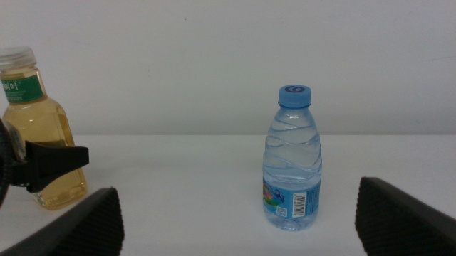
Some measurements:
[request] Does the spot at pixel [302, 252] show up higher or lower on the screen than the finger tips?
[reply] lower
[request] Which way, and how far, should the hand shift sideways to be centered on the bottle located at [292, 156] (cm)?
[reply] right 6.0 cm
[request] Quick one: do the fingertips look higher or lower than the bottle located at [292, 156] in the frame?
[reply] lower
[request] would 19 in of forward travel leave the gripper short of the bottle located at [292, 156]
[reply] no
